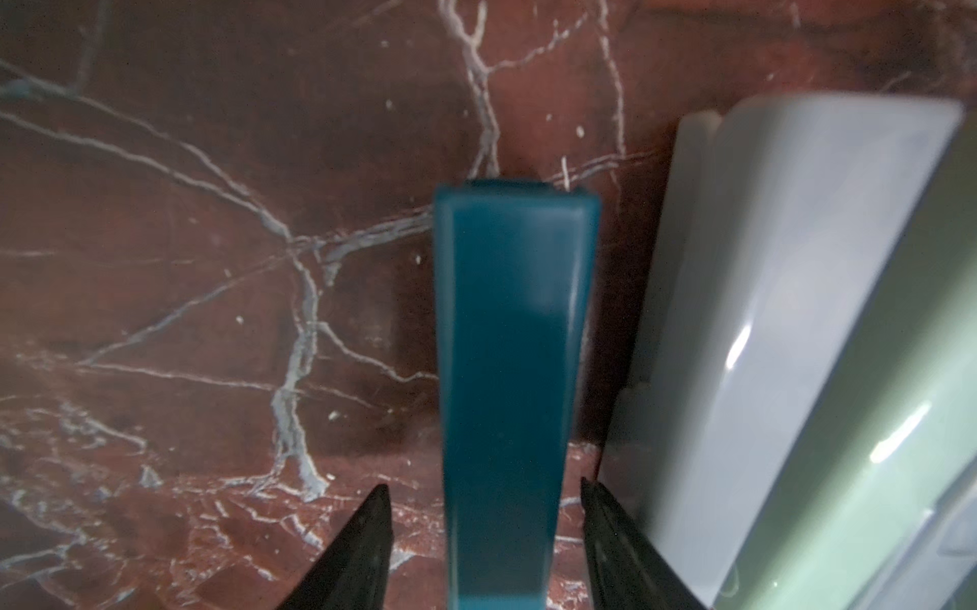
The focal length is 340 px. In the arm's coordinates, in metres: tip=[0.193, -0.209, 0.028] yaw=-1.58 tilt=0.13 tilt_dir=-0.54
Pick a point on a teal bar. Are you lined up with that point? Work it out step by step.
Teal bar: pixel (508, 370)
Going straight down, the gripper lands at: (487, 496)
Gap right in the image: about 0.003 m
Gap up in the image: about 0.046 m
Image right, in the arm's axes = (cos(yaw), sin(yaw)) = (cos(-1.58), sin(-1.58)) = (-0.009, -1.000)
Image up, in the arm's axes = (-sin(yaw), cos(yaw)) = (1.000, -0.009)
Move = gap right * image right + gap up * image up = 0.003 * (-0.009, -1.000) + 0.046 * (1.000, -0.009) = (0.046, -0.003) m
Goal = tip + move = (0.193, -0.209) + (0.046, -0.003) = (0.239, -0.212) m
Distance to move = sqrt(0.046^2 + (-0.003)^2) = 0.046 m
Lined up (within 0.02 m)? 0.046 >= 0.02, so no
